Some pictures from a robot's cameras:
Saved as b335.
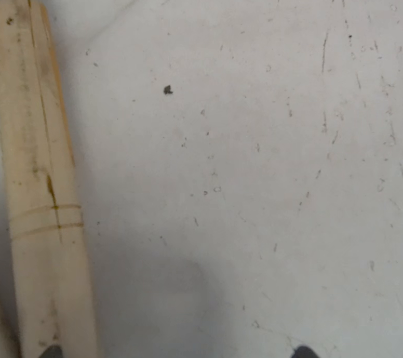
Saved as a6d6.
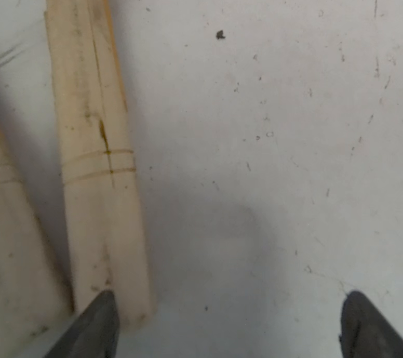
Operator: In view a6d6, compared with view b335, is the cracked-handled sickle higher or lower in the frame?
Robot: higher
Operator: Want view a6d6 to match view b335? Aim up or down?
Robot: up
